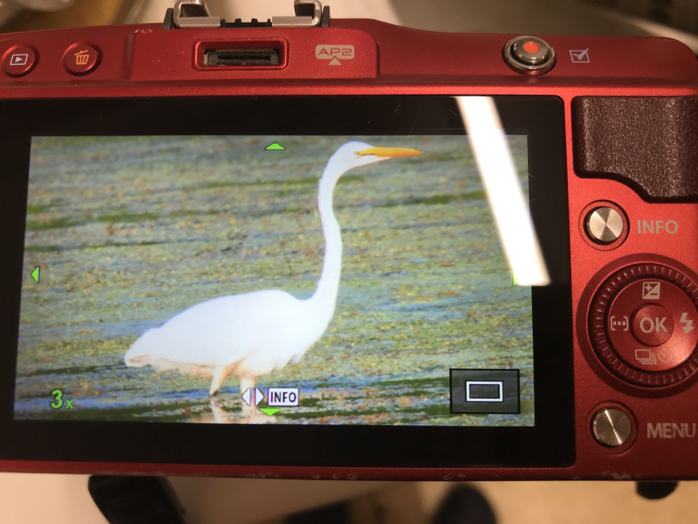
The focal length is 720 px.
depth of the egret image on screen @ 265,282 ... 9.4 centimetres.
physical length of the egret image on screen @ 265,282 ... 6.6 centimetres.
